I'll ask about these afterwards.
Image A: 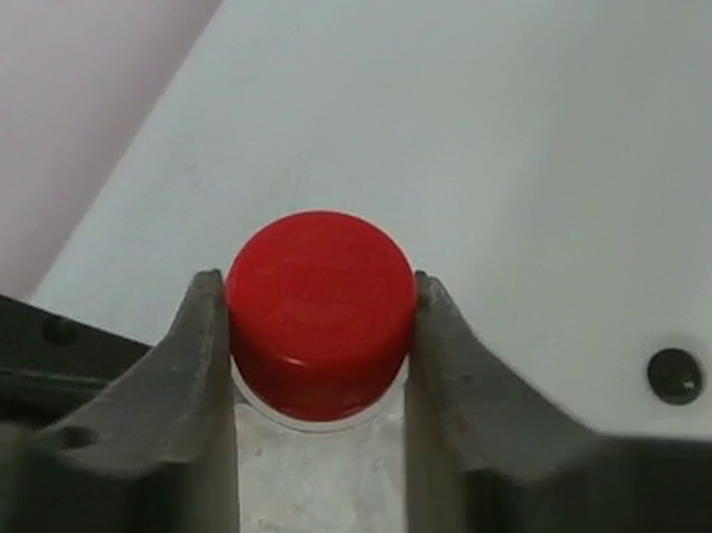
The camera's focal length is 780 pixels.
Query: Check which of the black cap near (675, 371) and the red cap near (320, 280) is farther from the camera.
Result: the black cap
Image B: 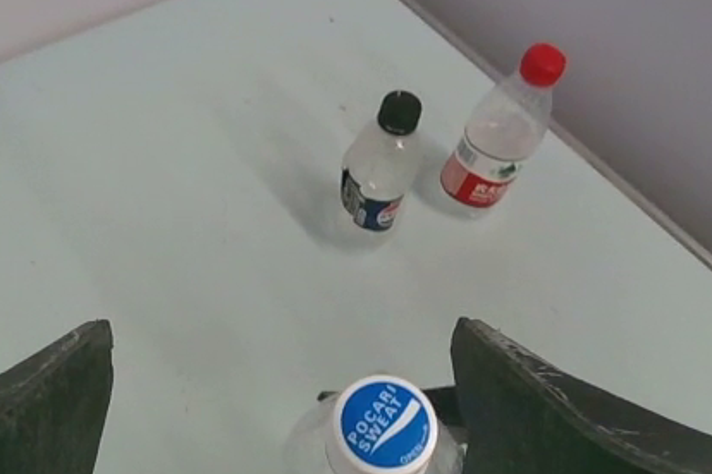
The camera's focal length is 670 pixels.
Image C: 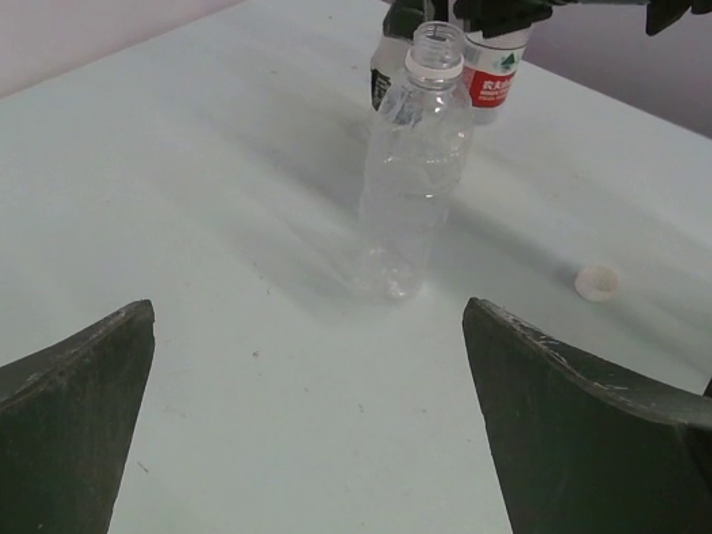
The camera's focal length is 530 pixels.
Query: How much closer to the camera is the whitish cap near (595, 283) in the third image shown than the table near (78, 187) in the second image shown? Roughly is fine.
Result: 18 cm
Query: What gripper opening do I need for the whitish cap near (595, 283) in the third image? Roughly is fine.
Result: 3 cm
